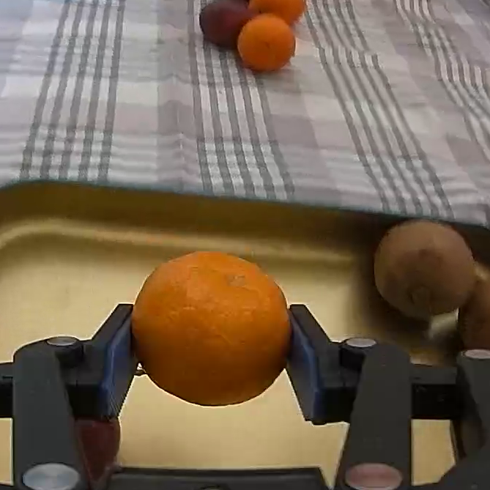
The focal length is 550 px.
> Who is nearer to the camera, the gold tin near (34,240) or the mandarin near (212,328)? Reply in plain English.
Measured from the camera, the closer of the gold tin near (34,240) and the mandarin near (212,328) is the mandarin.
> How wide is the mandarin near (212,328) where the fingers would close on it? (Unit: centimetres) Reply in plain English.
The width of the mandarin near (212,328) is 3.8 cm.
